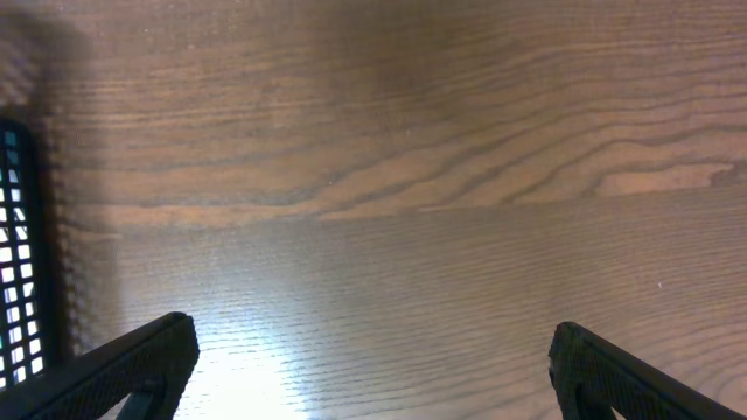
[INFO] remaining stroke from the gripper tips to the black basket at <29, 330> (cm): 11.4
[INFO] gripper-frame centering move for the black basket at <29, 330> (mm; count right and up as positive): [-221, -102]
